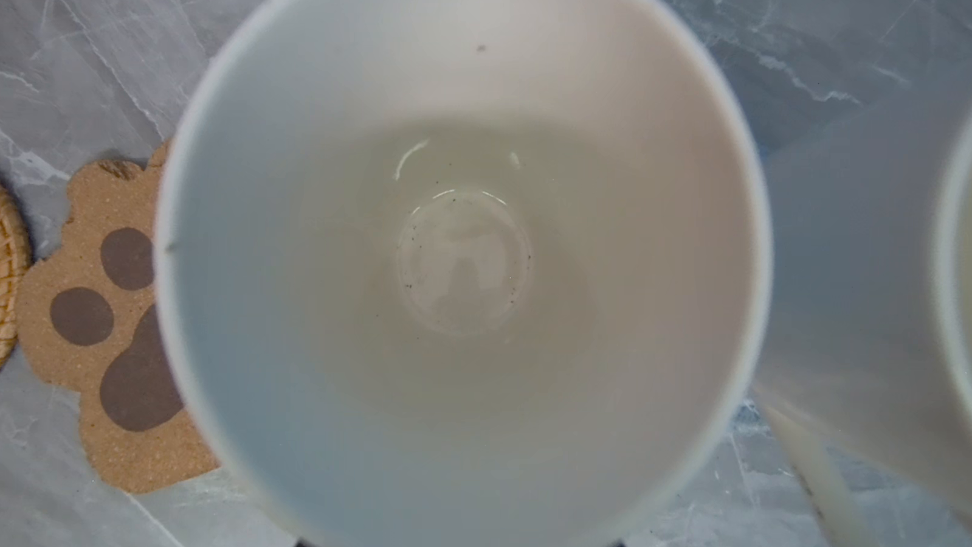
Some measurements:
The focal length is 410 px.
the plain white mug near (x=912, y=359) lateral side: right
